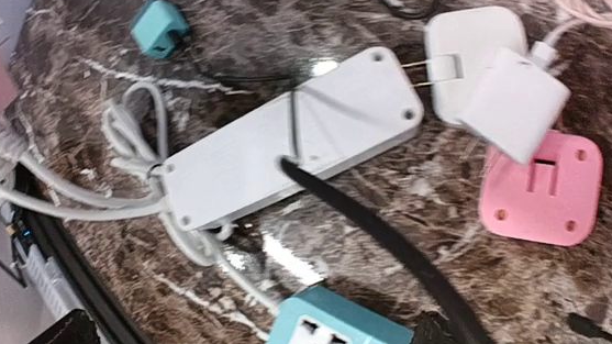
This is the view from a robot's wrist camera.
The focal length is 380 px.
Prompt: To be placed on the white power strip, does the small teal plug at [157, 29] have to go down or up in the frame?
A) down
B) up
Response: A

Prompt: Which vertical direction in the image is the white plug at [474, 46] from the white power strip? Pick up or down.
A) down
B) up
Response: B

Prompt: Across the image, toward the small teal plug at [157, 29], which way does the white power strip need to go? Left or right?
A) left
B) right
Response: A

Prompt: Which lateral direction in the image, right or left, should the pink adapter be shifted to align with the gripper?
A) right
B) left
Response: B

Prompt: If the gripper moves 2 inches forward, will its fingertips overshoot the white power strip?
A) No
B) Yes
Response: A

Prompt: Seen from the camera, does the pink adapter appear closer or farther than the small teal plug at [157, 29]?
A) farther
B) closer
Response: B

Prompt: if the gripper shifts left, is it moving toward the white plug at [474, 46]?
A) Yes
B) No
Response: B

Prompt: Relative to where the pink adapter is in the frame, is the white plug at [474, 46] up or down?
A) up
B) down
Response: A

